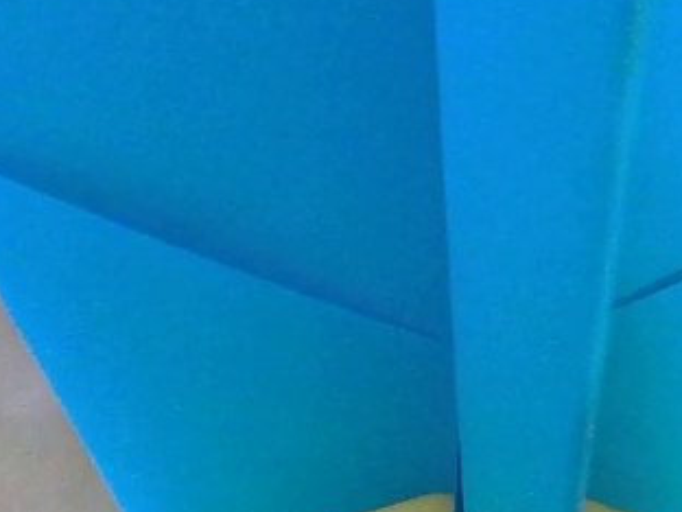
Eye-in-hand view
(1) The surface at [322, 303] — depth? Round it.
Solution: ~8 cm
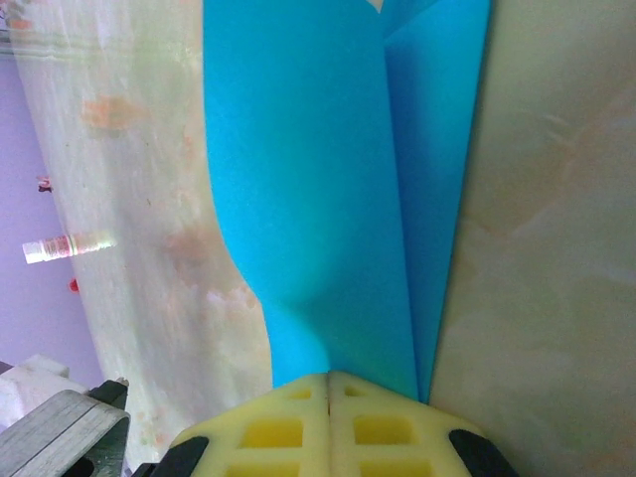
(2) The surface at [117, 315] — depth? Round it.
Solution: ~34 cm
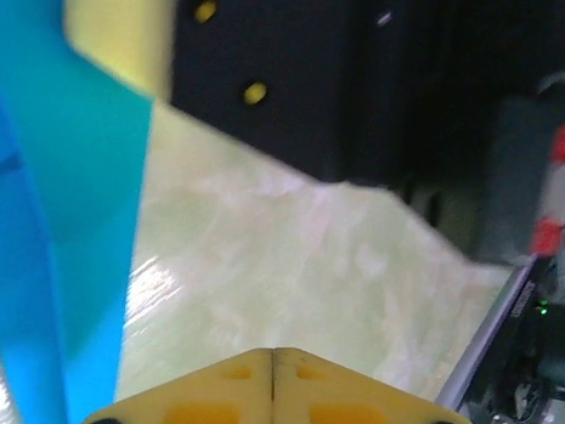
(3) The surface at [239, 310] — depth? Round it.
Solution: ~16 cm
